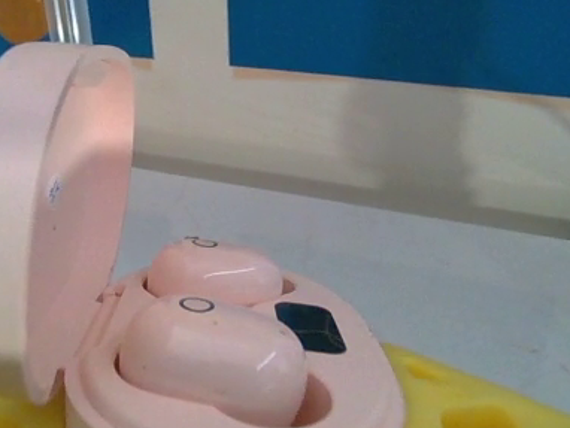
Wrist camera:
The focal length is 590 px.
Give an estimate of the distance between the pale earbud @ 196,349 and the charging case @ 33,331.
approx. 16 mm

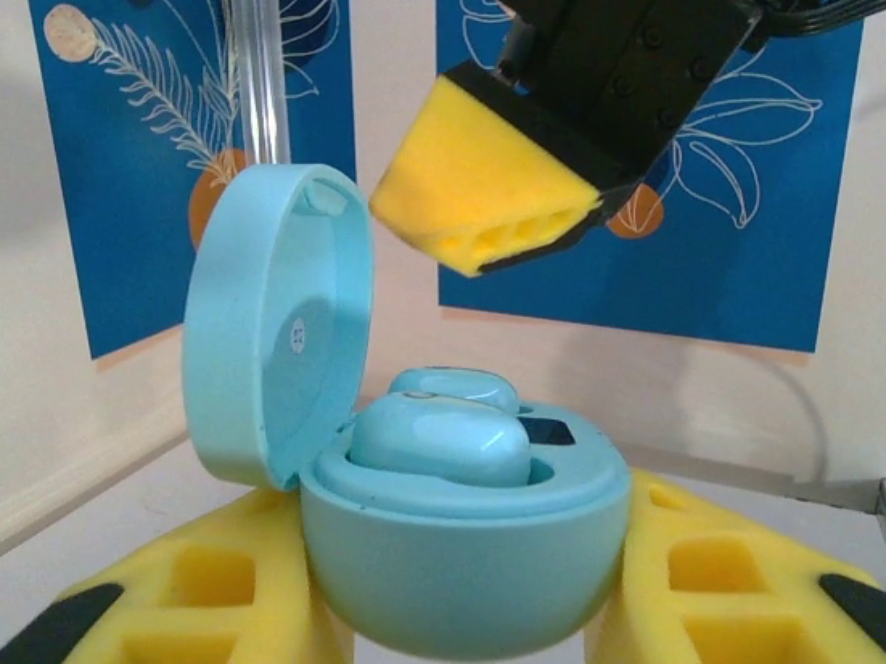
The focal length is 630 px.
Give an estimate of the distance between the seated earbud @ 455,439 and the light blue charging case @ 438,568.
approx. 13 mm

